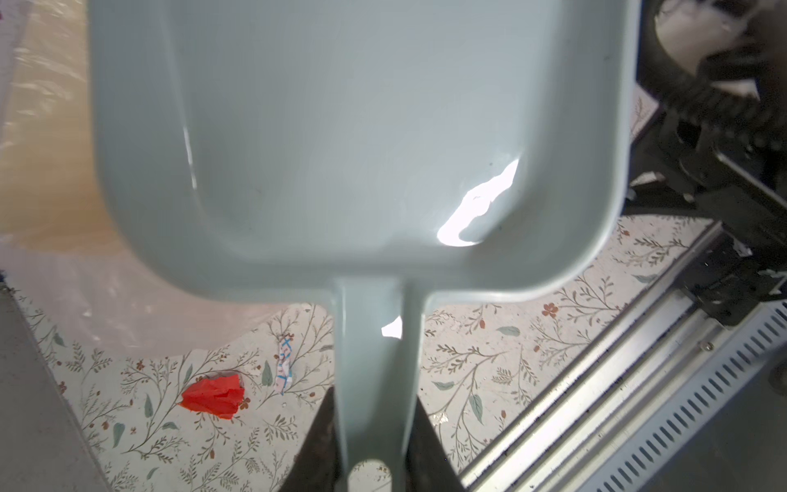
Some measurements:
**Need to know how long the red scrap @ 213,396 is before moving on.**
86 mm

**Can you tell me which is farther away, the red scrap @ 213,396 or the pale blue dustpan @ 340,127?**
the red scrap

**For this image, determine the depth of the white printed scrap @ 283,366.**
396 mm

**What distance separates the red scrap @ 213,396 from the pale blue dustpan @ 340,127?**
453 mm

